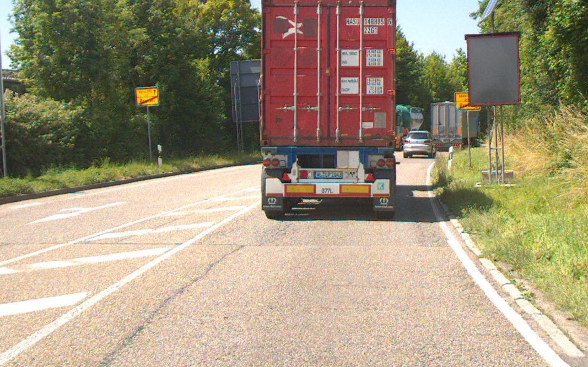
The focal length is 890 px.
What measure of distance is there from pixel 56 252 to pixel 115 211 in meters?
6.04

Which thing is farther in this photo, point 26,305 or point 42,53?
point 42,53

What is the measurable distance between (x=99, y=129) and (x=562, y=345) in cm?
2988

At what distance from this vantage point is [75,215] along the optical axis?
17.0 m

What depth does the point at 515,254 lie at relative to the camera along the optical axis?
10564 millimetres

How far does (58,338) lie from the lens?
22.0 feet

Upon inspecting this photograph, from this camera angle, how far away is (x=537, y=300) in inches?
326

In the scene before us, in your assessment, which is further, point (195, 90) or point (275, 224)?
point (195, 90)

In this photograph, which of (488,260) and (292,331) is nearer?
(292,331)

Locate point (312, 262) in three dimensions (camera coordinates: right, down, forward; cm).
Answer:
(22, 89, 1062)

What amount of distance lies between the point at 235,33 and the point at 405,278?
4836 centimetres

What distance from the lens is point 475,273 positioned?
385 inches

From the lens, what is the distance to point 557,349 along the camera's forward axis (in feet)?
20.5

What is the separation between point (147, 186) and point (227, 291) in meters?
18.0

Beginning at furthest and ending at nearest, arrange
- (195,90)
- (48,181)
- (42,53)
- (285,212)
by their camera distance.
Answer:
(195,90) > (42,53) > (48,181) > (285,212)

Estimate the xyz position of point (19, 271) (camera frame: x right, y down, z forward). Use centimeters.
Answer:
(-301, 91, 1010)

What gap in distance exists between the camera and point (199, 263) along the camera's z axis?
10.7 metres

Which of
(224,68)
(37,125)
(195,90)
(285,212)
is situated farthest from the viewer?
(224,68)

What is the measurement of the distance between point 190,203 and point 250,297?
1110 cm

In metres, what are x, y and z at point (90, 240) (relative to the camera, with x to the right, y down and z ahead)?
(-2.90, 0.77, 13.04)

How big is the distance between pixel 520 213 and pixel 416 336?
8.94 metres

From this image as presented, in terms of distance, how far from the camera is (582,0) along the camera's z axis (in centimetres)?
2471

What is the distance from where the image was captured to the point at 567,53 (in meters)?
24.8
